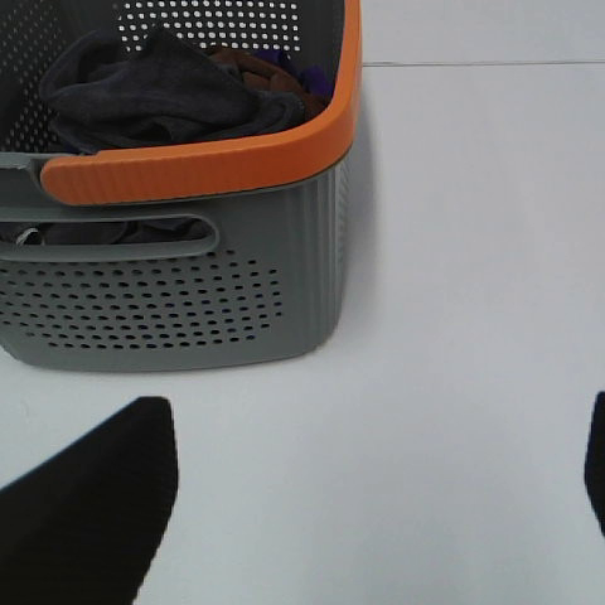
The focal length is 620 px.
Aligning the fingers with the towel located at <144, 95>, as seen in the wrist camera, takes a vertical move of 34 millimetres up.
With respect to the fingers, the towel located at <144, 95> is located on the left.
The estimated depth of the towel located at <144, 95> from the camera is 446 millimetres.
